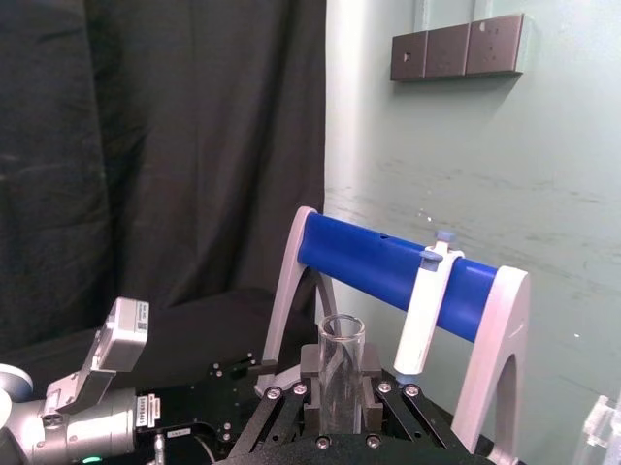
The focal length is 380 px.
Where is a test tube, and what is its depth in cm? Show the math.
Location: (335, 325)
Opposite edges: (319, 373), (361, 373)
Apparent size = 361 - 319 = 42 px
Real size ~ 1.5 cm
Depth = focal length * real size / apparent size = 380 * 1.5 / 42 = 13.6 cm
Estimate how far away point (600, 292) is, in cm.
61.9
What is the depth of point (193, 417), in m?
0.372
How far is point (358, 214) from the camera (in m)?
1.026
